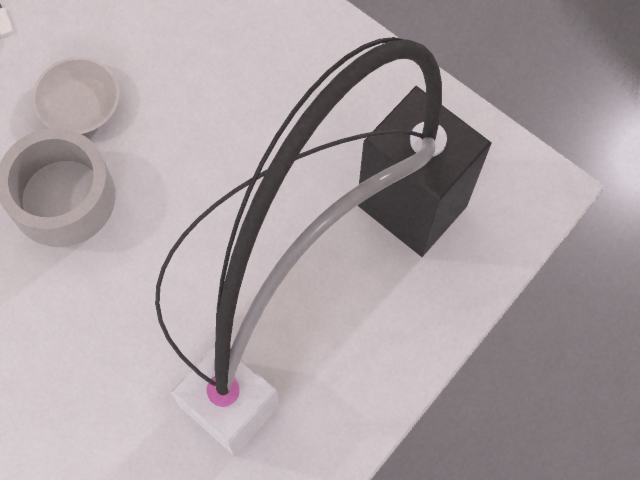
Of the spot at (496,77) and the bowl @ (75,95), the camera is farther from the spot at (496,77).
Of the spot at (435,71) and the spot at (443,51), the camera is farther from the spot at (443,51).
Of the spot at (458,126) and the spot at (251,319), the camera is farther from the spot at (458,126).
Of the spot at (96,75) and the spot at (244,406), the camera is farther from the spot at (96,75).
